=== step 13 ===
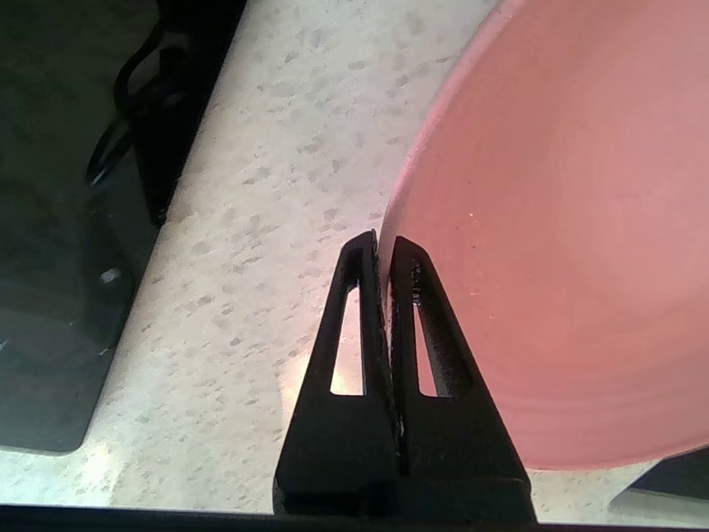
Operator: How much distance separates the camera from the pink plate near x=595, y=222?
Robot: Somewhere near 16.1 cm.
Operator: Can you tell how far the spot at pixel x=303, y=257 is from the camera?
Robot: Its depth is about 14.6 cm.
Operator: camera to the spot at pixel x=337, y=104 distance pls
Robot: The spot at pixel x=337, y=104 sits about 12.0 cm away.
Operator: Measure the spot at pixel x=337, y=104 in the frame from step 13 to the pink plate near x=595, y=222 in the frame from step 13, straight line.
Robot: 9.6 cm or so.
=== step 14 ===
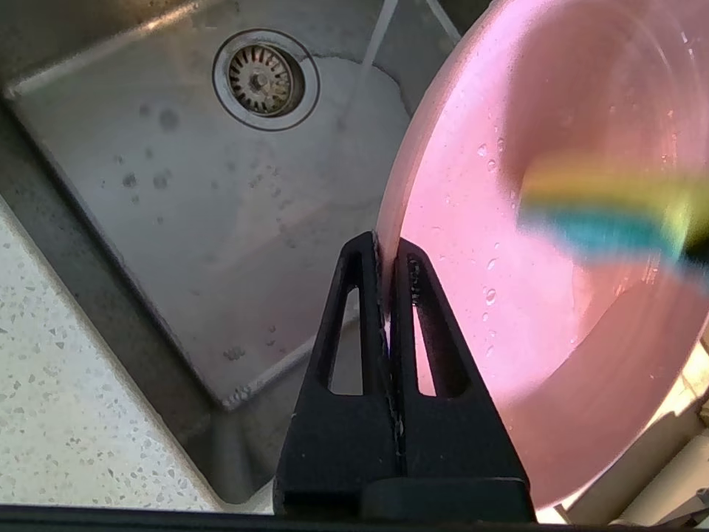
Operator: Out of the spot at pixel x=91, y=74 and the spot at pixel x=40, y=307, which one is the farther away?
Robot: the spot at pixel x=91, y=74
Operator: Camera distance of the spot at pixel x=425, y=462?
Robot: That's 7.5 cm.
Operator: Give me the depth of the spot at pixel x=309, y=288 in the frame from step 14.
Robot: It's about 51.8 cm away.
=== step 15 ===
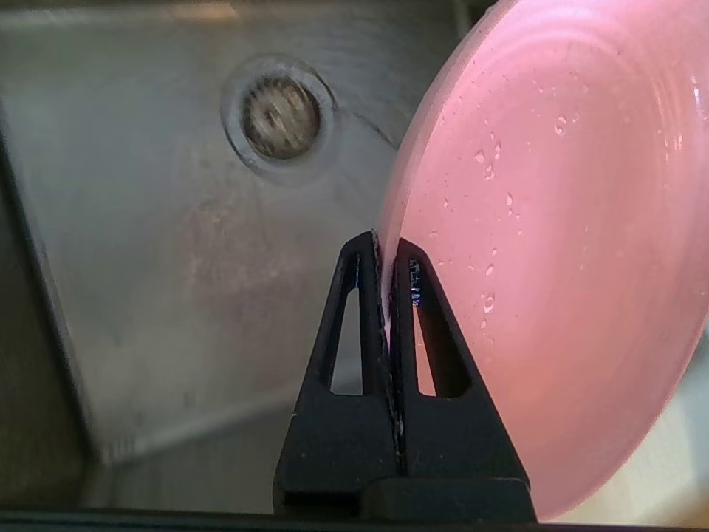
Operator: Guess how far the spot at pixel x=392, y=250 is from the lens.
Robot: The depth is 11.7 cm.
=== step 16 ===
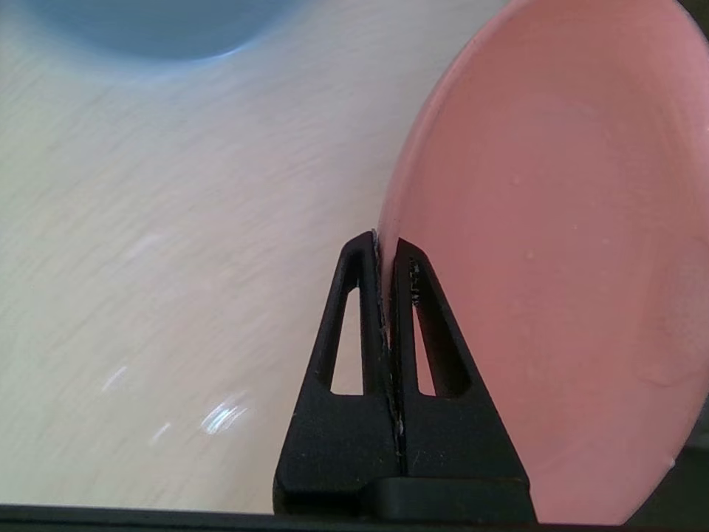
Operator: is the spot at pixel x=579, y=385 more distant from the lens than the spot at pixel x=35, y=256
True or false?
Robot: false
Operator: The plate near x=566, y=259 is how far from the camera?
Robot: Approximately 19.6 cm.
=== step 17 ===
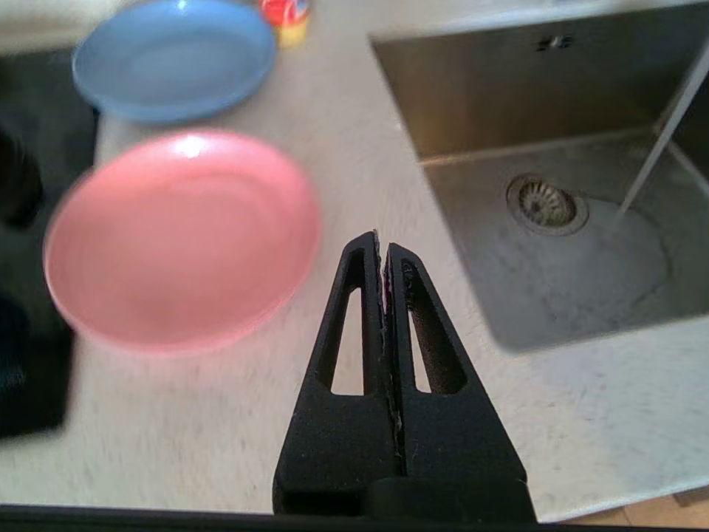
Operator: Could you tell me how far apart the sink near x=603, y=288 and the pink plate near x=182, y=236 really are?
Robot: approx 52.4 cm
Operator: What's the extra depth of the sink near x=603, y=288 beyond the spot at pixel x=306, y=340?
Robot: By about 28.9 cm.
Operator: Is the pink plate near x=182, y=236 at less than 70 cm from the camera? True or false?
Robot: true
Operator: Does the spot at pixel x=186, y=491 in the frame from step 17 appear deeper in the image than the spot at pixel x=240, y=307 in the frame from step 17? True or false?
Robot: false
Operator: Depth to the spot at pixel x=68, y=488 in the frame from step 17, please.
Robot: The spot at pixel x=68, y=488 in the frame from step 17 sits about 29.0 cm away.
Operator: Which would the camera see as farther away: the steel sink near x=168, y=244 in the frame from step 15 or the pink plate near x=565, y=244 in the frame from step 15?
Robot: The steel sink, I'd say.
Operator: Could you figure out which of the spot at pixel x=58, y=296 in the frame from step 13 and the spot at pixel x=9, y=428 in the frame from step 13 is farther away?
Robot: The spot at pixel x=9, y=428 in the frame from step 13 is farther.
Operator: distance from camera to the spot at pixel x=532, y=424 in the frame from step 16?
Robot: I'd estimate 19.5 cm.
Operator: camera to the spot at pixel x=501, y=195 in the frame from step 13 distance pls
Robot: 14.5 cm.
